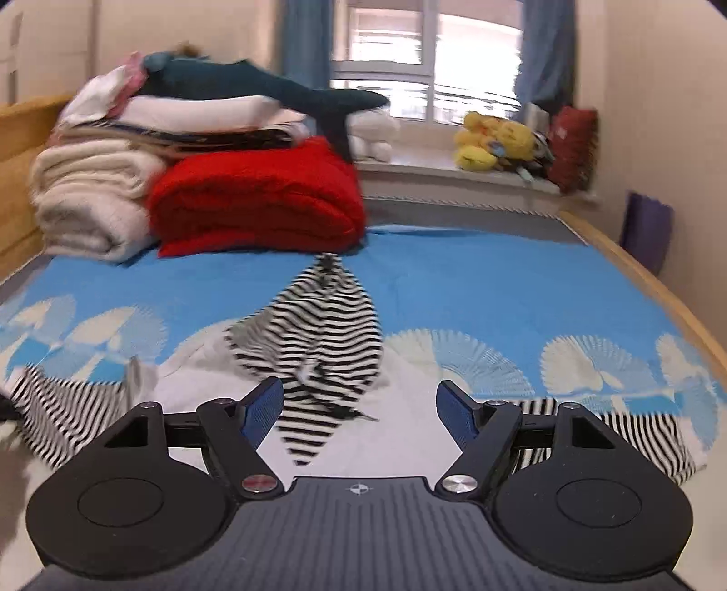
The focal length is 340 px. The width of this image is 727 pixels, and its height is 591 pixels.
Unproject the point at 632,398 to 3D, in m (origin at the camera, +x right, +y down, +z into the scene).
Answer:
(0.451, 0.154, 0.419)

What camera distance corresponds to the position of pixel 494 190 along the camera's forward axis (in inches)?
47.22

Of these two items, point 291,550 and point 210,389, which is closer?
point 291,550

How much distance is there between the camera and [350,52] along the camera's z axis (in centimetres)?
166.8

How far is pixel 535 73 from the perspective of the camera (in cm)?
132.0

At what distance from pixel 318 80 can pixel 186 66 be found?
93.6 cm

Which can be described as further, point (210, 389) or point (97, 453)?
point (210, 389)

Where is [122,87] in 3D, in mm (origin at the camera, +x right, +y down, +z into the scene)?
(-734, -669, 688)

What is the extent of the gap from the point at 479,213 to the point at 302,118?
0.698m

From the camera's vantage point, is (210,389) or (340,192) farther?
(340,192)

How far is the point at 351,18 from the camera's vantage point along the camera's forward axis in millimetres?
1550

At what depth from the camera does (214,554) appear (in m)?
0.037

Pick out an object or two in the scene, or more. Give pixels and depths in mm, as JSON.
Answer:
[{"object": "striped hood", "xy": [318, 337], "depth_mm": 559}, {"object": "red folded blanket", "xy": [255, 205], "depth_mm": 751}, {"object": "wooden bed rail", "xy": [636, 273], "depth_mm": 727}, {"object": "plush shark", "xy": [255, 91], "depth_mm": 799}]

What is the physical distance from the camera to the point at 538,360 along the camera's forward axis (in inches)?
20.23

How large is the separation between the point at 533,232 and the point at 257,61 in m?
1.336

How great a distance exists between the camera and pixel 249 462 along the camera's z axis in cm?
6.3

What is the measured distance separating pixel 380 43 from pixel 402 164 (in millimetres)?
1170

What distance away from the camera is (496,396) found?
0.452 meters
